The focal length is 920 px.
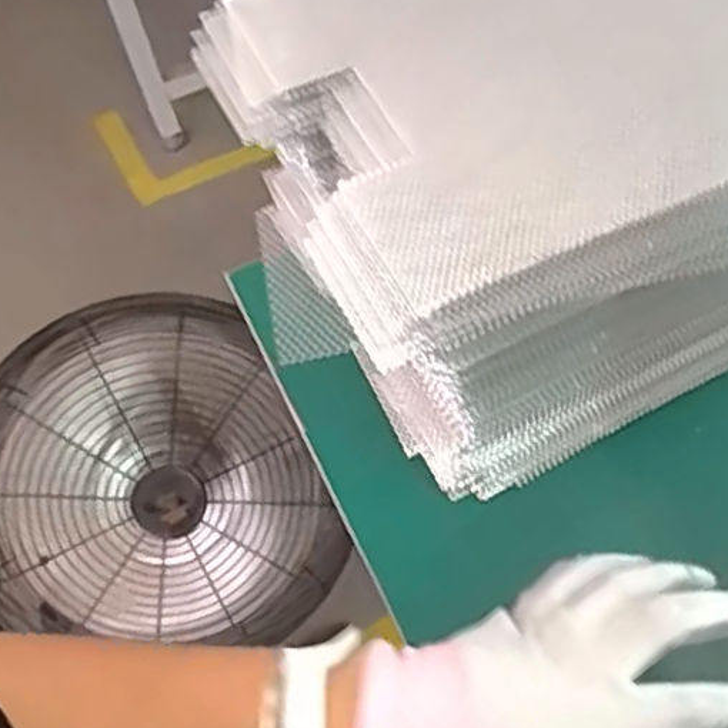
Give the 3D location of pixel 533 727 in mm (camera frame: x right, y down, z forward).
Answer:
(66, 142, 349)

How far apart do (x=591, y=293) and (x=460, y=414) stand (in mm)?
95

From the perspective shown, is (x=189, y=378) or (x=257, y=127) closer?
(x=257, y=127)

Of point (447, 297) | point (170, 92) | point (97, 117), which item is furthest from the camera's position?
point (97, 117)

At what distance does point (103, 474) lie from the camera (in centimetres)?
103.8

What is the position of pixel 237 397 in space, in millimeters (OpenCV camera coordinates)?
(-140, 39, 1052)

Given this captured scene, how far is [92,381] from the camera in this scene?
1.048 metres

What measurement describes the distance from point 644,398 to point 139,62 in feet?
4.596

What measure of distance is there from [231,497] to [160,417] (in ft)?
0.394

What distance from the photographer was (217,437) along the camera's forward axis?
1052mm

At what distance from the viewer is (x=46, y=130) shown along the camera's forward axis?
2.021 meters

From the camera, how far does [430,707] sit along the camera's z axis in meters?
0.370

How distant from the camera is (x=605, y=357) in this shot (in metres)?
0.492

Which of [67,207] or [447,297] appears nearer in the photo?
[447,297]

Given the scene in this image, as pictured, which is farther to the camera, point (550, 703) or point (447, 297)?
point (447, 297)

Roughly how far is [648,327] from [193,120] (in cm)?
138.8

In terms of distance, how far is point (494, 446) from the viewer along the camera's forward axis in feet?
1.658

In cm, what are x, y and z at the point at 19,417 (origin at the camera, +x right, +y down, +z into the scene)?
(-37.1, 5.9, 103.7)

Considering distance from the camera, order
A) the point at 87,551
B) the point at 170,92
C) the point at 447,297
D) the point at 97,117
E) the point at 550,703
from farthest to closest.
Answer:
1. the point at 97,117
2. the point at 170,92
3. the point at 87,551
4. the point at 447,297
5. the point at 550,703

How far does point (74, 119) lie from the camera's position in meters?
1.998

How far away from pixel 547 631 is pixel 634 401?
0.197 m

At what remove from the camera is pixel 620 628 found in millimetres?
362

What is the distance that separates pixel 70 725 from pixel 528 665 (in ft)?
0.616
